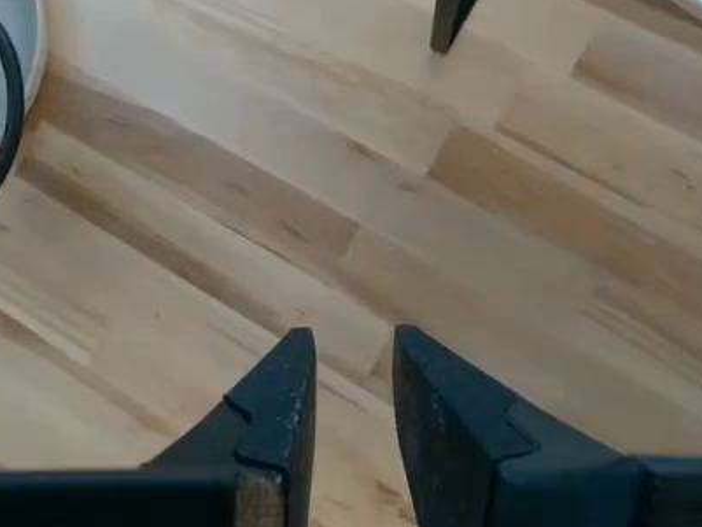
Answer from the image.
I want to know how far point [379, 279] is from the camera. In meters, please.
0.357 m
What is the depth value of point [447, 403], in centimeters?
7.6 cm
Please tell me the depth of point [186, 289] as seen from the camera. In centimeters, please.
36.9 cm
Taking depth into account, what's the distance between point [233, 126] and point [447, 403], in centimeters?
32.1 cm
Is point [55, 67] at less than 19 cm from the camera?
nope
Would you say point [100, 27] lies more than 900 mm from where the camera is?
nope
